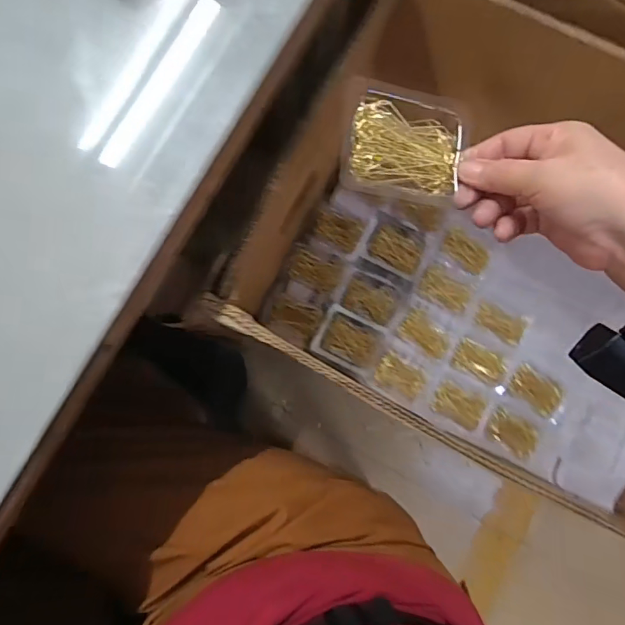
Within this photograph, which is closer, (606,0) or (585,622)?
(606,0)

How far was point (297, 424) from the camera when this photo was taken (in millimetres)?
1017

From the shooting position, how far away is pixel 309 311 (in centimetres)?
67.2

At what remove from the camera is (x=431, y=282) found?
69.1 centimetres

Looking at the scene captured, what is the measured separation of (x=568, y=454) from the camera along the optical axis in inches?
26.57

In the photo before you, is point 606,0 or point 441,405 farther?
point 606,0

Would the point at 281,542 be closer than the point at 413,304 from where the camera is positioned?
Yes

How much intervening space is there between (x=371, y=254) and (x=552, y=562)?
2.702 feet

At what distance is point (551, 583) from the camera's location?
1002 millimetres

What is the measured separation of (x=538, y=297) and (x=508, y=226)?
432mm

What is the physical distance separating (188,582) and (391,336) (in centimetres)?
40.3

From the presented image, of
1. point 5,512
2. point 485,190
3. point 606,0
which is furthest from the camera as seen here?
point 606,0

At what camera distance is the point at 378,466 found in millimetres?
1009

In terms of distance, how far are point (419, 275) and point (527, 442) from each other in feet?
0.924

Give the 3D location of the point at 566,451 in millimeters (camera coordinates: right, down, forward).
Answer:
(366, 201, 675)

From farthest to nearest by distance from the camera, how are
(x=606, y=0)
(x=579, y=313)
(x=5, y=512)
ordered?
(x=606, y=0) > (x=579, y=313) > (x=5, y=512)

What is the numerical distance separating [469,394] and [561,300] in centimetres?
18.5

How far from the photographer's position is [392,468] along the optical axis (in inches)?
39.76

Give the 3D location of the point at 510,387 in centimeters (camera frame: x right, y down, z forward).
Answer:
(28.4, 10.9, 67.3)

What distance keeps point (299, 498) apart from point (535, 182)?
313mm

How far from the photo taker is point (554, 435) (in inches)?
26.48

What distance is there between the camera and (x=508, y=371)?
0.676m

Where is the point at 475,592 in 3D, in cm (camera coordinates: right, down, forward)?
(37.5, 64.3, 107.4)
